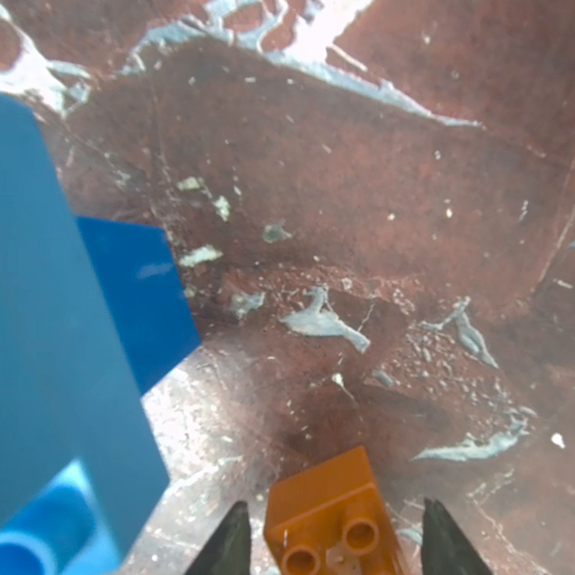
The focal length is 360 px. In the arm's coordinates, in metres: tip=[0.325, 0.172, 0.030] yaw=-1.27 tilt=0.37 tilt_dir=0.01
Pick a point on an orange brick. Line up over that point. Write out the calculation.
Orange brick: pixel (331, 538)
Where the gripper would land: (337, 519)
Error right in the image ≈ -0.003 m
Error up in the image ≈ -0.001 m
Image right, in the arm's axes = (cos(yaw), sin(yaw)) = (cos(-1.27), sin(-1.27)) = (0.296, -0.955)
Image up, in the arm's axes = (-sin(yaw), cos(yaw)) = (0.955, 0.296)
Move = error right * image right + error up * image up = -0.003 * (0.296, -0.955) + (-0.001) * (0.955, 0.296) = (-0.002, 0.003) m
Goal = tip + move = (0.325, 0.172) + (-0.002, 0.003) = (0.323, 0.175) m
Distance to move = sqrt((-0.002)^2 + 0.003^2) = 0.004 m
Lined up before the move (within 0.02 m)? 0.004 < 0.02, so yes
